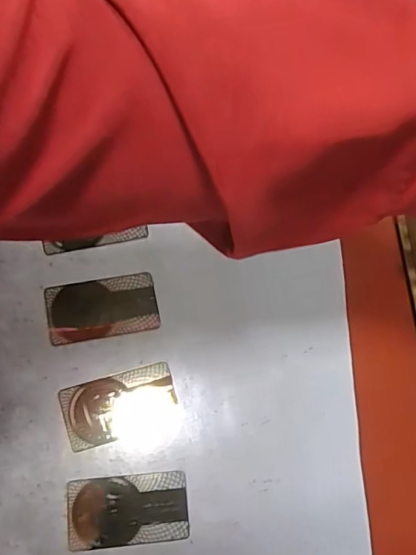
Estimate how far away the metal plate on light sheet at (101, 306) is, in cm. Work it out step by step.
Opposite edges: (47, 318), (156, 299)
True size ~ 9.0 cm
Size in pixels = sqrt((156 - 47)**2 + (318 - 299)**2) = 111 px
Focal length ~ 480 px
Distance from the camera = focal length * true size / size in pixels = 480 * 9.0 / 111 = 38.9 cm
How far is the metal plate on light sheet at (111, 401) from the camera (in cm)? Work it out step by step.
Opposite edges: (63, 421), (175, 391)
True size ~ 9.0 cm
Size in pixels = sqrt((175 - 63)**2 + (421 - 391)**2) = 116 px
Distance from the camera = focal length * true size / size in pixels = 480 * 9.0 / 116 = 37.2 cm
